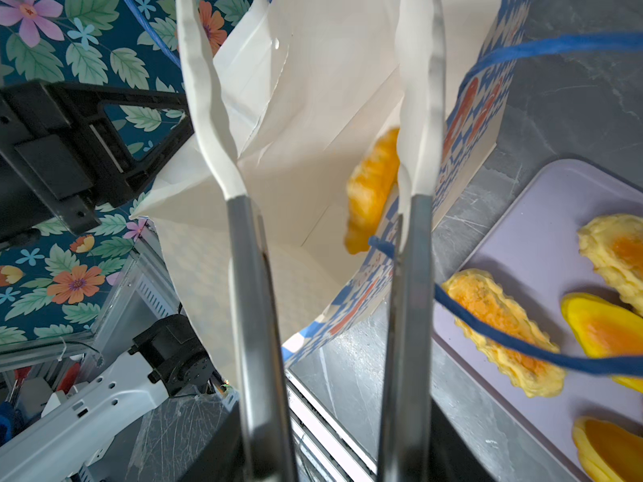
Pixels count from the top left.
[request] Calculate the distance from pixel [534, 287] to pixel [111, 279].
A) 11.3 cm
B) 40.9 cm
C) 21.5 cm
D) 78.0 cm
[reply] D
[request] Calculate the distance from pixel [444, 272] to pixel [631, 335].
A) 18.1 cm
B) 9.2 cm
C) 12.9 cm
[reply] A
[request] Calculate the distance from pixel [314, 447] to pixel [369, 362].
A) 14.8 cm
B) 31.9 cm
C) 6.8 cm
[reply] A
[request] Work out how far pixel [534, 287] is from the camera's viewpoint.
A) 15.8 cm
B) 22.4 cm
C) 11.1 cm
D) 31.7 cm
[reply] D
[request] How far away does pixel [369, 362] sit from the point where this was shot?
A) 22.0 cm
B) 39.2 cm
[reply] B
